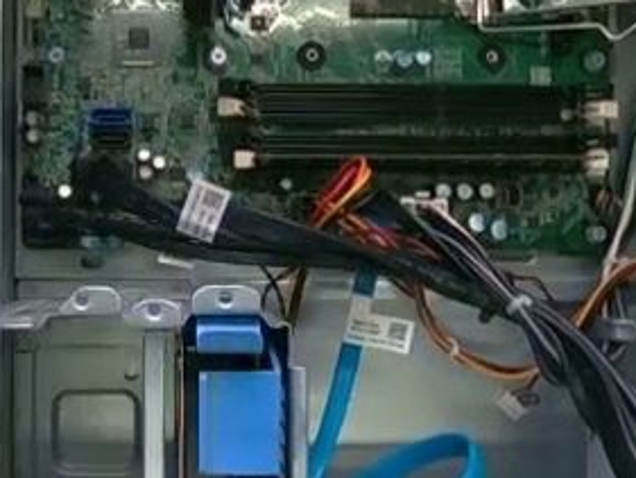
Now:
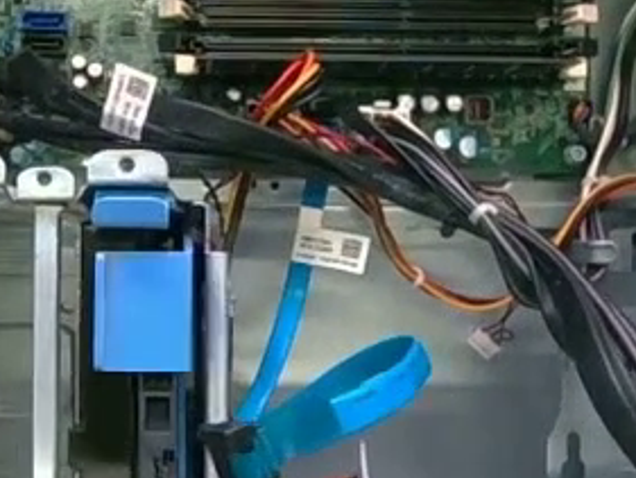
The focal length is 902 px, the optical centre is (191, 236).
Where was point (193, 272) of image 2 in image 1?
[281, 389]
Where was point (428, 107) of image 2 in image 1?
[463, 195]
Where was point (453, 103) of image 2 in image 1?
[486, 190]
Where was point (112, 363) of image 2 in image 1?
[213, 468]
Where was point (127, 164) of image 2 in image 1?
[226, 297]
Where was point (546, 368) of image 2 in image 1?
[569, 427]
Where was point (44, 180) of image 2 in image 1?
[154, 311]
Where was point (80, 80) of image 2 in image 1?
[145, 171]
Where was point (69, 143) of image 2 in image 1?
[145, 241]
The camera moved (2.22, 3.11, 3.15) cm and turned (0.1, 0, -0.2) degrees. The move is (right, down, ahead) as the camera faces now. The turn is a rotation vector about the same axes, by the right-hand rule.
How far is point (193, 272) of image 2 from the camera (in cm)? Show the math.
In image 1: (281, 389)
Lens distortion: small
Without the rotation = (281, 389) rotated by (-0.1, 0, 0.2) degrees = (280, 391)
Parallax in y = 391 - 272 = 119 px
Pixels from centre = 391 - 236 = 155 px
Depth = (focal length * move down - pixels from centre * move ahead) / parallax = (902 * 3.11 - 155 * 3.15) / 119 = (2805.22 - 488.25) / 119 = 2316.97 / 119 = 19.5 cm
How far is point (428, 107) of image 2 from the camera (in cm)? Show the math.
In image 1: (463, 195)
Lens distortion: small
Without the rotation = (463, 195) rotated by (-0.1, 0, 0.2) degrees = (463, 198)
Parallax in y = 198 - 107 = 91 px
Pixels from centre = 198 - 236 = -38 px
Depth = (focal length * move down - pixels from centre * move ahead) / parallax = (902 * 3.11 - (-38) * 3.15) / 91 = (2805.22 - (-119.7)) / 91 = 2924.92 / 91 = 32.1 cm
